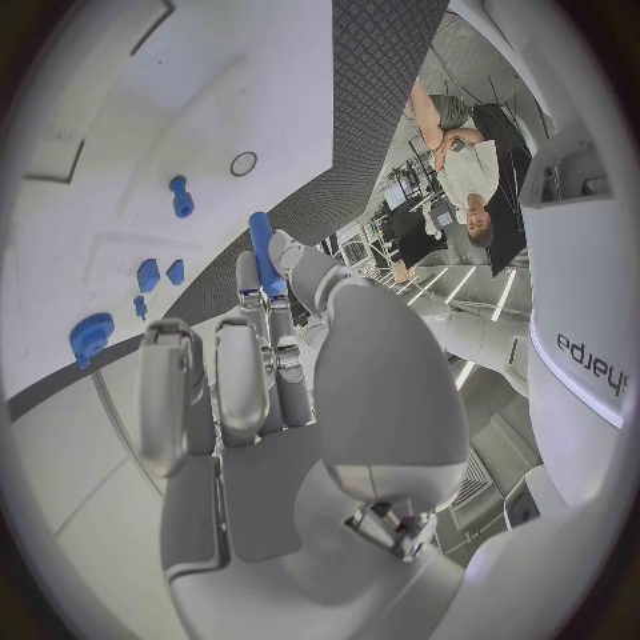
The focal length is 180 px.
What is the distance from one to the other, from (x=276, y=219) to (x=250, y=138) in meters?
0.160

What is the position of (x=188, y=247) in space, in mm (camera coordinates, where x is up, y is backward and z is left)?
(61, -157, 132)

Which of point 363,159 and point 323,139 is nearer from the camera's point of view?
point 323,139

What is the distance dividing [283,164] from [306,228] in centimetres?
22.4

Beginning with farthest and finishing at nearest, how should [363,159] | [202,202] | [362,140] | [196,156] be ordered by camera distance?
[363,159]
[362,140]
[202,202]
[196,156]

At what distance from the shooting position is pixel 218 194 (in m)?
0.125

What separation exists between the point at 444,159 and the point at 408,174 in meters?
1.420

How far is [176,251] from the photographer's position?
0.481 feet

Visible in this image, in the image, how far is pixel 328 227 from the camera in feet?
1.488

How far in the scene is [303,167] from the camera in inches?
6.51

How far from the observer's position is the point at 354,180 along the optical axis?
0.906 ft

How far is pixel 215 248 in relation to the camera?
0.659ft

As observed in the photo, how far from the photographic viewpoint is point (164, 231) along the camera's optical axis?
113mm

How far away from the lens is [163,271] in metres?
0.152

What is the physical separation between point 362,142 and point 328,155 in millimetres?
53

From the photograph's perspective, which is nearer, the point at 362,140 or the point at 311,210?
the point at 362,140

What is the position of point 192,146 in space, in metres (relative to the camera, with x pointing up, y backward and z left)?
(0.082, -0.073, 0.072)
